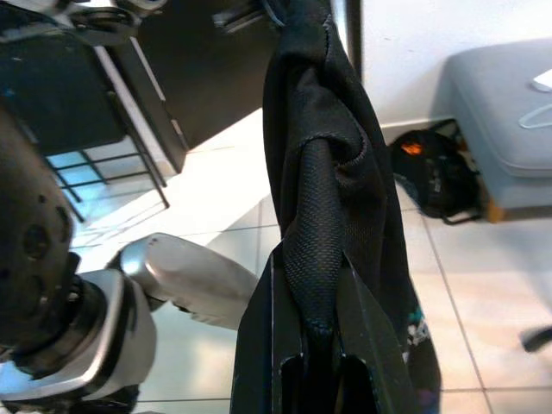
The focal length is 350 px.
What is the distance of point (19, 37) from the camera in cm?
86.8

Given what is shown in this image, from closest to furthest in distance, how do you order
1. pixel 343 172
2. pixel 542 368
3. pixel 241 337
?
pixel 241 337
pixel 343 172
pixel 542 368

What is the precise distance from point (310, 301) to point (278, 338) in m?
0.010

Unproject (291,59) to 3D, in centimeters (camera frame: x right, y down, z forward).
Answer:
(0.5, -5.2, 12.7)

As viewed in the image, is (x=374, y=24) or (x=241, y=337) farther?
(x=374, y=24)

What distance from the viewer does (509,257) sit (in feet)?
2.924

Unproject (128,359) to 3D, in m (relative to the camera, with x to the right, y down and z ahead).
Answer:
(-0.132, 0.142, 0.308)

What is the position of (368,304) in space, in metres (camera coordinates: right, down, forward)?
(0.019, 0.022, 0.073)

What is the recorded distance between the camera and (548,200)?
824mm

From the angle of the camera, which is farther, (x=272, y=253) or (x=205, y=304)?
(x=205, y=304)

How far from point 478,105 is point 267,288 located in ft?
3.177

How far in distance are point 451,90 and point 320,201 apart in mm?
1085

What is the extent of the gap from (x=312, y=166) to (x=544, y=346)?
0.981m

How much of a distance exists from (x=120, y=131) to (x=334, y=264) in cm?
110.9

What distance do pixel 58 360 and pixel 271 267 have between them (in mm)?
286

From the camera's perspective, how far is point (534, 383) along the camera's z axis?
0.775 meters

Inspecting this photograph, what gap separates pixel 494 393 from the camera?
770mm

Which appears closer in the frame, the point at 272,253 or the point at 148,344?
the point at 272,253

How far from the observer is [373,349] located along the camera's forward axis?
63mm

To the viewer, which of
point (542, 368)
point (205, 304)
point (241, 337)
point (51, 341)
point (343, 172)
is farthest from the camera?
point (542, 368)

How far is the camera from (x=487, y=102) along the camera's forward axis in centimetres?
85.0

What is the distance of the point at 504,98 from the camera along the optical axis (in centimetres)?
83.2

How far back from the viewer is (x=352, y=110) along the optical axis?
11.5 centimetres
